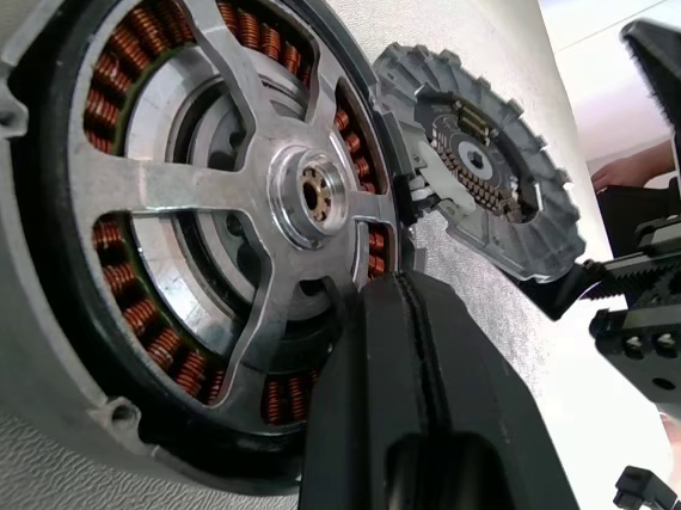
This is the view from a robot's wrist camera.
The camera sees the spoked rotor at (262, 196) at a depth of 0.092 m.
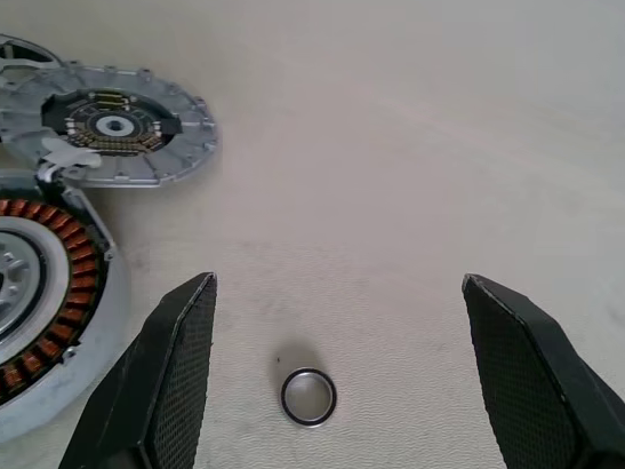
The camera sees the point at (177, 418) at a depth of 0.072 m.
